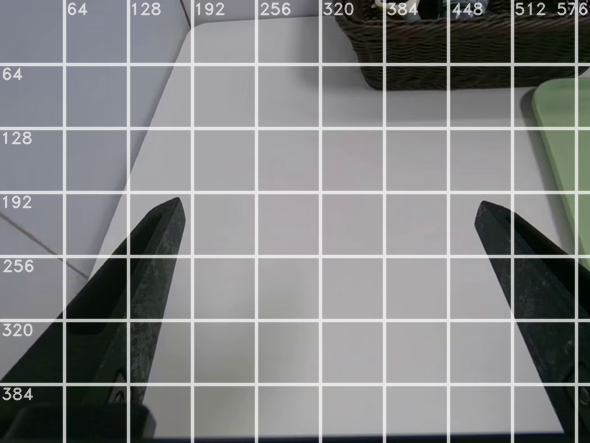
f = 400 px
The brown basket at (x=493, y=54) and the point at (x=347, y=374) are 13.0 inches apart.
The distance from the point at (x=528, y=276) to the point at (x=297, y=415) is 9.1 inches.
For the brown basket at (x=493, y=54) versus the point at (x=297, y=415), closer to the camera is the point at (x=297, y=415).
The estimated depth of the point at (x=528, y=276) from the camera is 3.7 inches.
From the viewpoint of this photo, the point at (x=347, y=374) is 11.5 inches away.
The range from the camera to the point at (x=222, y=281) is 13.6 inches.
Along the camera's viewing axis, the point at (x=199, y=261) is 14.2 inches out.
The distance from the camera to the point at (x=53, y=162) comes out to 13.0 inches.
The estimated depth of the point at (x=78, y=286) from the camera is 14.2 inches.
